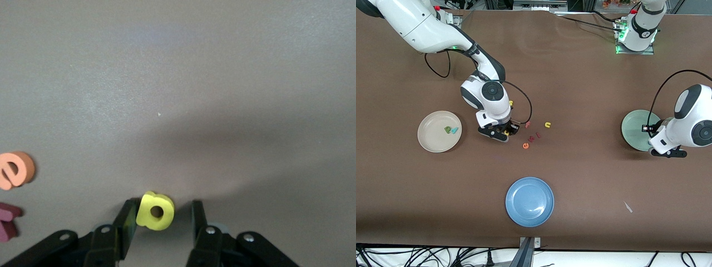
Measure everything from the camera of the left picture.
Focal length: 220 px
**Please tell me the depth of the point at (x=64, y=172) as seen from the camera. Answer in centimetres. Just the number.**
15.8

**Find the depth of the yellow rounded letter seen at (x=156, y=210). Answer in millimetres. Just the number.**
157

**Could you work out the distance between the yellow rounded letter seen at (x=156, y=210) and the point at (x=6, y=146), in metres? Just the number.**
0.120

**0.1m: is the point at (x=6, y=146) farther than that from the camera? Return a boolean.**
true

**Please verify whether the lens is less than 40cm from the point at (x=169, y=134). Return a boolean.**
true

